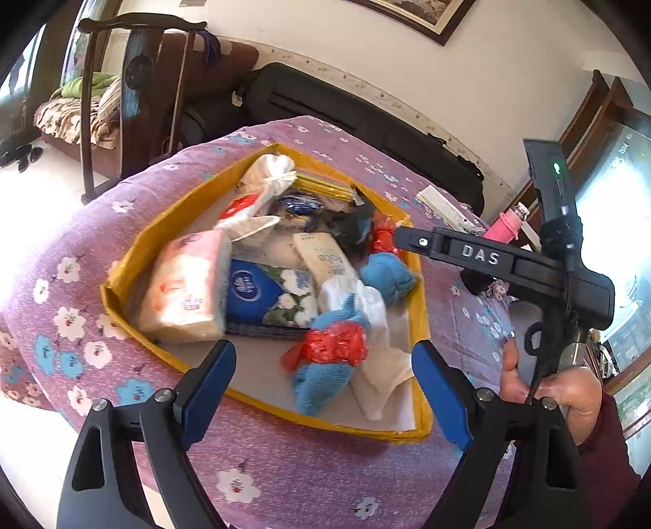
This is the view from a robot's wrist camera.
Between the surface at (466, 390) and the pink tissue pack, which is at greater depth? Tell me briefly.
The pink tissue pack is the farther one.
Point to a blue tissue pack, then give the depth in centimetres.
(252, 289), 16.6 centimeters
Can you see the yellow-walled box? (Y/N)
Y
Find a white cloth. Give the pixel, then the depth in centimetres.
(378, 346), 18.2 centimeters
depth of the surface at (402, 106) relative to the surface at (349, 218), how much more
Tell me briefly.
Something like 114.7 centimeters.
